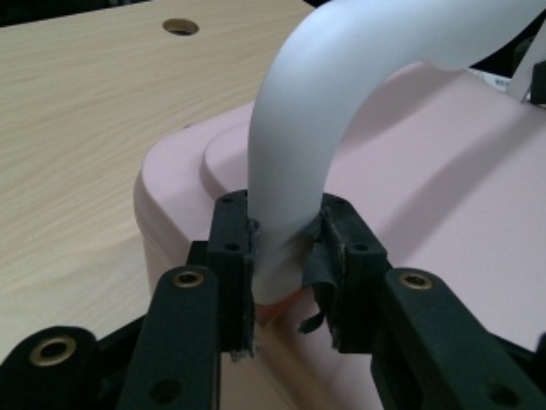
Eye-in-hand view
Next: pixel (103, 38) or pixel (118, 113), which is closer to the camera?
pixel (118, 113)
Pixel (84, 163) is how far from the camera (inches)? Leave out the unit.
12.4
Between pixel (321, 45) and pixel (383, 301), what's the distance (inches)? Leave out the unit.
2.1
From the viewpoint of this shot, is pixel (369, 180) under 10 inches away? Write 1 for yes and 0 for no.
1
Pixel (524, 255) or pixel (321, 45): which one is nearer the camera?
pixel (321, 45)
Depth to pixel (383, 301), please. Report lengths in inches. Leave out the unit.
2.9
